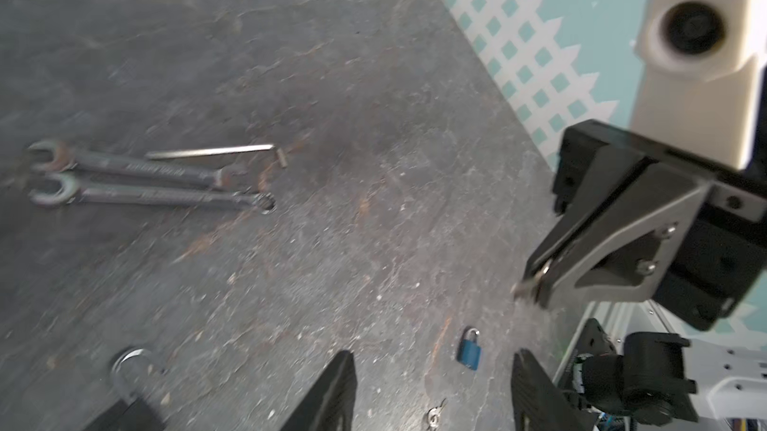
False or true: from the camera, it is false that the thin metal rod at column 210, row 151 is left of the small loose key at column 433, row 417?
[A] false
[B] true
[A] false
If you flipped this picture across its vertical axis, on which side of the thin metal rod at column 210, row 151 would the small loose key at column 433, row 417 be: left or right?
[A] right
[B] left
[B] left
